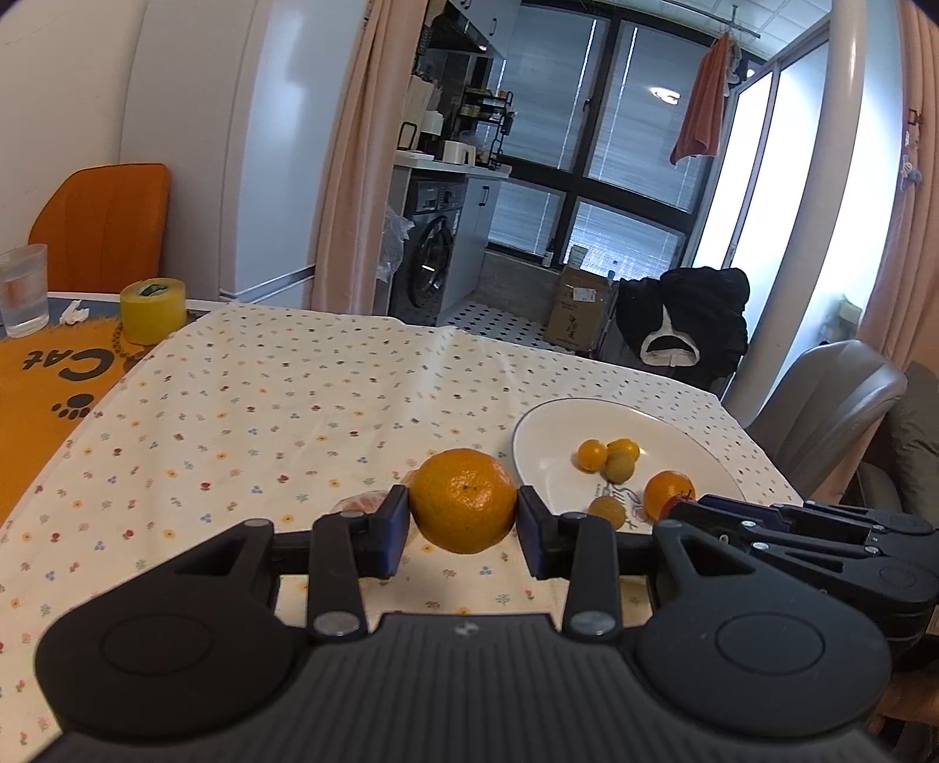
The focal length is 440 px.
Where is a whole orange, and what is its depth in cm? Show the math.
Pixel: (461, 491)
Edge pixels: (410, 501), (515, 501)
Size in pixels = 515 − 410 = 105 px
True size ≈ 3.5 cm
Depth = focal length × true size / size in pixels = 440 × 3.5 / 105 = 14.7 cm
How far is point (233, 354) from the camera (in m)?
0.388
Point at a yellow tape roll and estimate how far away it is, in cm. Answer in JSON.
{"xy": [154, 303], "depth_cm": 36.4}
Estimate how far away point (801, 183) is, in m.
0.957
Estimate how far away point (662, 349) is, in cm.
118.2
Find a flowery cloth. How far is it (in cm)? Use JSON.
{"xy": [279, 414], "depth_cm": 33.4}
